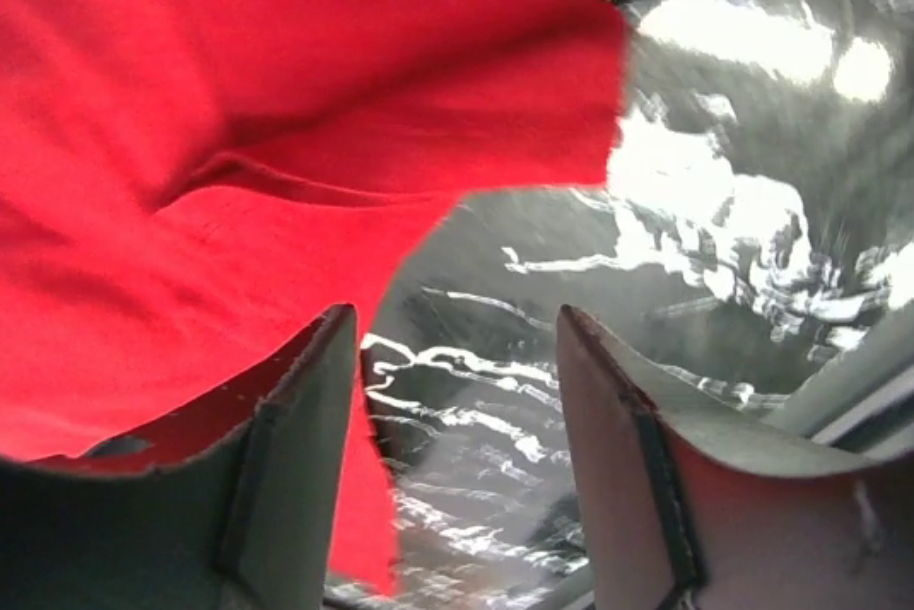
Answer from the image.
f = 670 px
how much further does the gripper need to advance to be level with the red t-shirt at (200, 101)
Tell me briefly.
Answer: About 8.6 cm, forward only.
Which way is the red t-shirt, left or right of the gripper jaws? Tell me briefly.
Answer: left
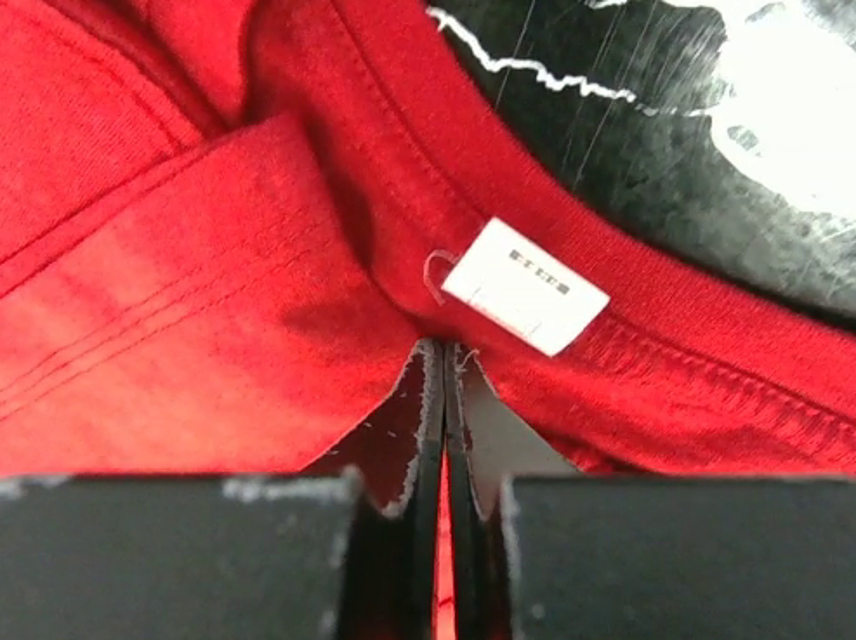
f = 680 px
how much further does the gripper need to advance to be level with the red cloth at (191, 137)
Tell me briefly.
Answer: About 1.9 cm, forward only.
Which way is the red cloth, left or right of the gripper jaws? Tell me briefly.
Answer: left
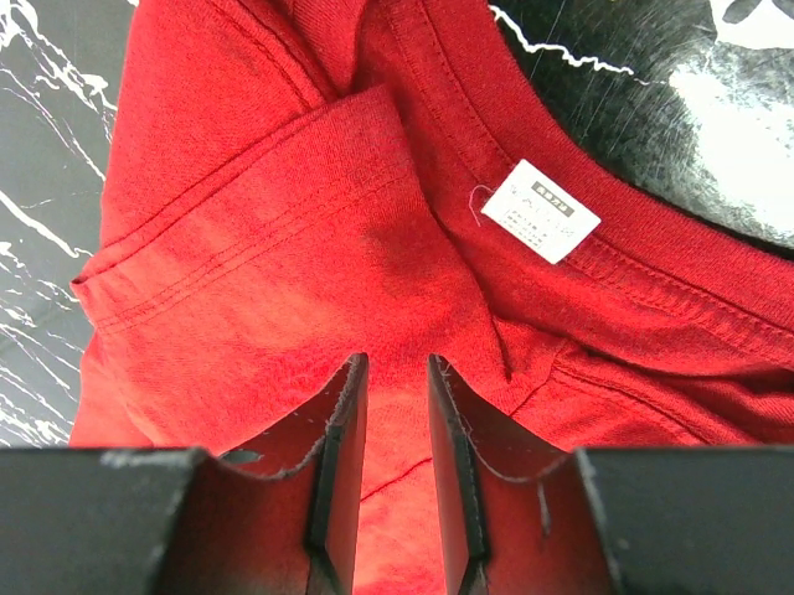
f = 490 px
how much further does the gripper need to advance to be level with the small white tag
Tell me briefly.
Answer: About 2.1 cm, forward only.
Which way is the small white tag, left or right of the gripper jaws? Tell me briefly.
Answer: right
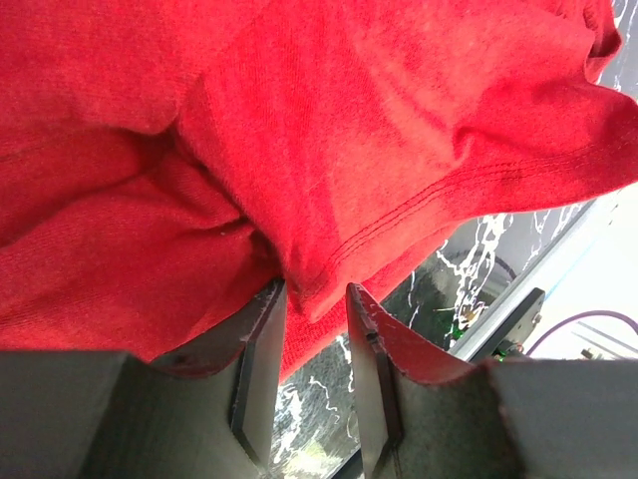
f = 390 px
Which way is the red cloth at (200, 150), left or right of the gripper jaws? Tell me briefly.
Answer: left
